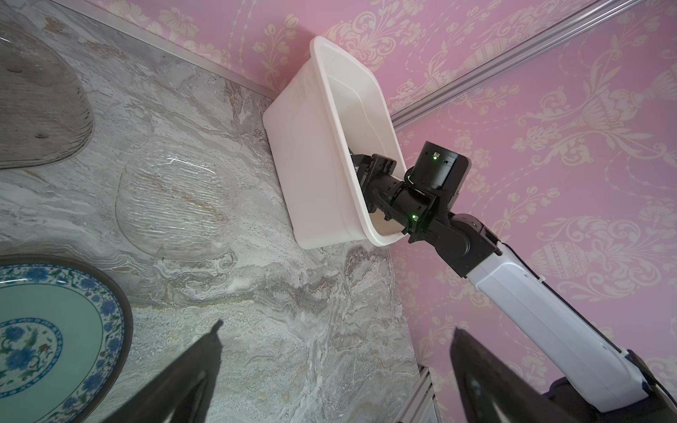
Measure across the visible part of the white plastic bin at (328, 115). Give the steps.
True size ≈ 27.2 cm
Edges: (310, 59), (360, 239)
Size in pixels = √((360 - 310)² + (239 - 59)²) = 187 px
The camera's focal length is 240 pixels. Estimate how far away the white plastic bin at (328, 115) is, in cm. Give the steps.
Distance from the camera = focal length × true size / size in pixels = 240 × 27.2 / 187 = 34.9 cm
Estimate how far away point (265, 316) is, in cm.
37.3
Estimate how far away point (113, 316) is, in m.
0.240
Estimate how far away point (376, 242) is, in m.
0.346
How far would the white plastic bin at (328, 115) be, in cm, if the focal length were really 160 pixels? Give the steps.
Distance from the camera = focal length × true size / size in pixels = 160 × 27.2 / 187 = 23.3 cm
